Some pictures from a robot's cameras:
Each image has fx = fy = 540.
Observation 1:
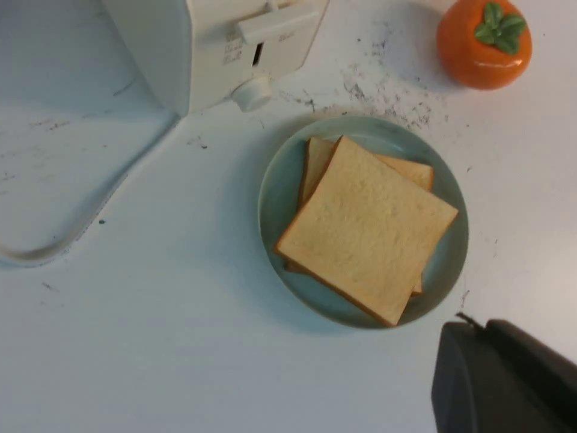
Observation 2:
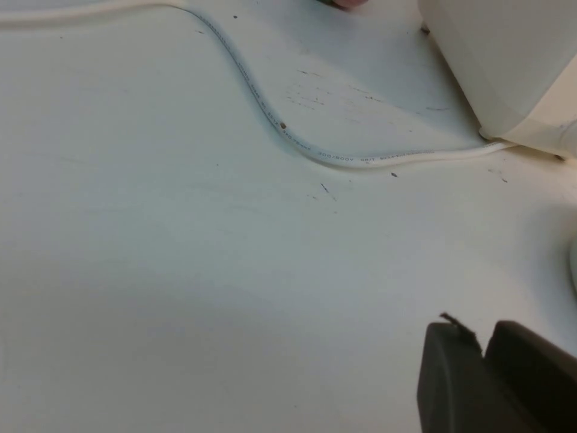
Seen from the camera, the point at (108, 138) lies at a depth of 255 millimetres.
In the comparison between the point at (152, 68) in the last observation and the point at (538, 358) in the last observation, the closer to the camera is the point at (538, 358) in the last observation.
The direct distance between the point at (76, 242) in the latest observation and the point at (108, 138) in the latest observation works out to 65 millimetres.
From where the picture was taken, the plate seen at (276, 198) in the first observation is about 443 millimetres away.
